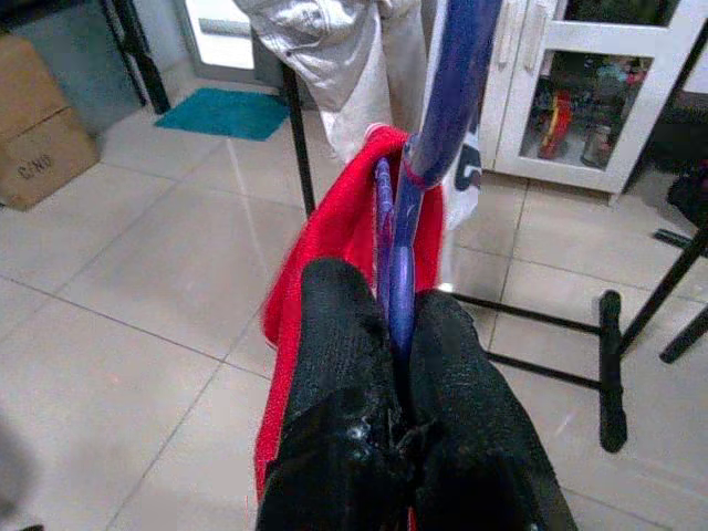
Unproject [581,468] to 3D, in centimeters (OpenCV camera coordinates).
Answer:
(39.8, 36.7, 77.8)

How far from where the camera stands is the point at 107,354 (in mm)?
979

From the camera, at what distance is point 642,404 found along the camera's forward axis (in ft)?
2.802

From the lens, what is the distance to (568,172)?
1.193 metres

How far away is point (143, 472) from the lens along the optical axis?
0.811m

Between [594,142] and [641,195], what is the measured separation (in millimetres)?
227

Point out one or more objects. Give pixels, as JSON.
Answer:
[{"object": "purple hanger", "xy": [437, 123]}]

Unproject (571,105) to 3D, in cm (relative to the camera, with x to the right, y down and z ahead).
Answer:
(55.6, -39.4, 113.9)

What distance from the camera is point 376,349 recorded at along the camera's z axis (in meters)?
0.067

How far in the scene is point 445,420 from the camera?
6.1cm

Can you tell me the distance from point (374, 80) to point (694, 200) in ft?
3.375

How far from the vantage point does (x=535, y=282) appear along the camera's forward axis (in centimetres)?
105.3

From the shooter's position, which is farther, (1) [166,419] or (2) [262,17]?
(1) [166,419]

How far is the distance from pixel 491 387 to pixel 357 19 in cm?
50.2

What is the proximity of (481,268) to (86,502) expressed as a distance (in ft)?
3.071

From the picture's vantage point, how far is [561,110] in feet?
3.762

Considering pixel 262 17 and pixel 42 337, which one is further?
pixel 42 337

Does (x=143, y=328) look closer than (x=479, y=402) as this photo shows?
No
